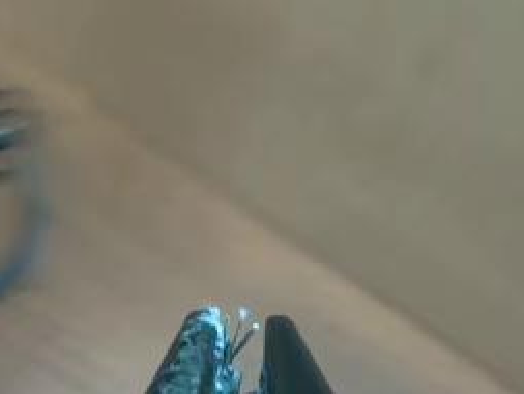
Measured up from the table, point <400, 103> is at 0.242 m.
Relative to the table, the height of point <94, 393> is 0.000 m.
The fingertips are 0.530 m off the table.
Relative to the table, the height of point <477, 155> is 0.235 m.
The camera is 0.614 m above the table.
